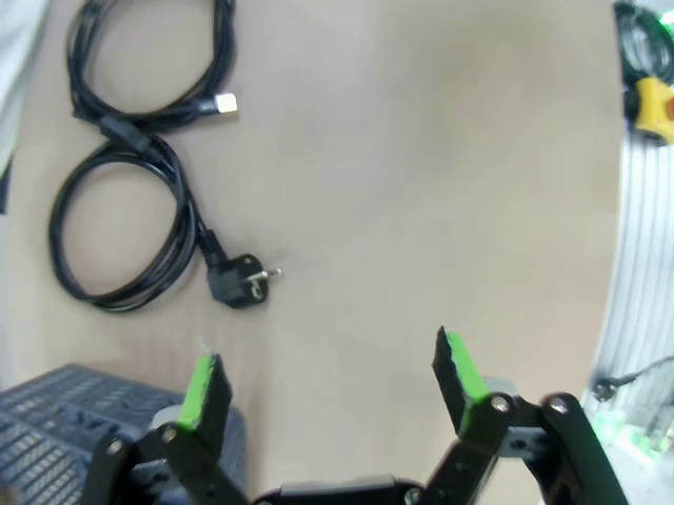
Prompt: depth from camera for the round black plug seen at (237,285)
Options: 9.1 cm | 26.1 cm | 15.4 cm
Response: 26.1 cm

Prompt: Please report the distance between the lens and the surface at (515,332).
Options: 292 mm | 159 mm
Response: 292 mm

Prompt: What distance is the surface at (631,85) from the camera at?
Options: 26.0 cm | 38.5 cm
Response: 38.5 cm

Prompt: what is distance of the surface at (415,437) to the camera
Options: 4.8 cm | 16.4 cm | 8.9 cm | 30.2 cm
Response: 30.2 cm

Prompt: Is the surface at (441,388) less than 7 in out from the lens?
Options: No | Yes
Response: Yes

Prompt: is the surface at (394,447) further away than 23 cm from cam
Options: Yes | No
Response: Yes

